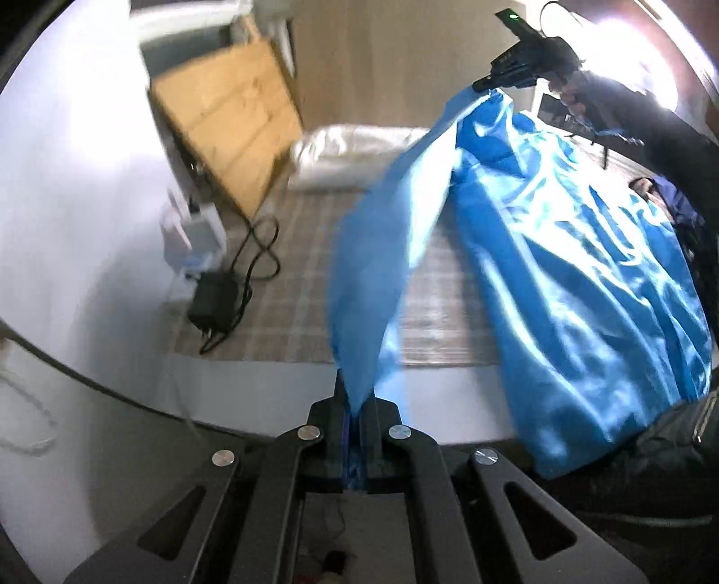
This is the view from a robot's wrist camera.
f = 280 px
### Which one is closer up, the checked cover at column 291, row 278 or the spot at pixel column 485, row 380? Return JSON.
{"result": "spot at pixel column 485, row 380"}

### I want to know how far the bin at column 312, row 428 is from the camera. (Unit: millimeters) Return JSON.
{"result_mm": null}

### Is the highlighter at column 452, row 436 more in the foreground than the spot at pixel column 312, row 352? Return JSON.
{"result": null}

